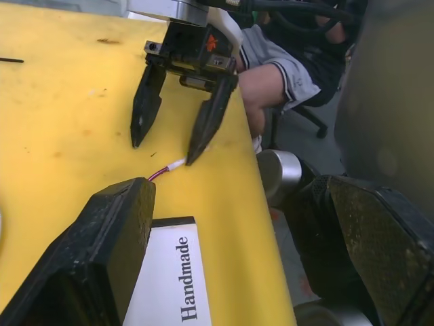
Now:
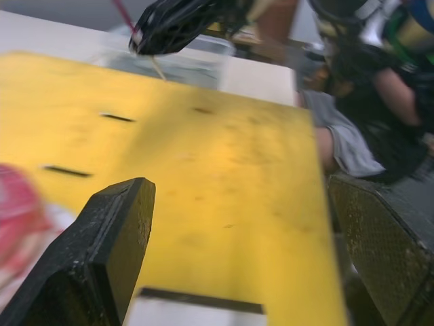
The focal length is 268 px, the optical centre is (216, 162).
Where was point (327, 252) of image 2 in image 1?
[245, 164]
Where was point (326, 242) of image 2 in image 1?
[243, 154]
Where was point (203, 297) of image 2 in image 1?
hidden
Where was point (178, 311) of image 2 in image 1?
hidden
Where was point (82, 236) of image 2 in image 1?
on the gripper
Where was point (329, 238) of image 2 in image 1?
[246, 150]
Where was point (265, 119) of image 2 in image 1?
hidden
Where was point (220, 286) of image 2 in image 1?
hidden
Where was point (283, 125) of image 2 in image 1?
hidden
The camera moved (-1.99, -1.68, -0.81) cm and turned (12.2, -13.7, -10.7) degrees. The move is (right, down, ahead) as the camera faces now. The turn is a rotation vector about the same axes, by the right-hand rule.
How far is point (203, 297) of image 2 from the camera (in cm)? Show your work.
Match in image 1: hidden, so can't triangulate
Depth by eye: about 17.7 cm
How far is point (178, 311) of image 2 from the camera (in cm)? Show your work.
Match in image 1: hidden, so can't triangulate
Depth by eye: about 16.8 cm
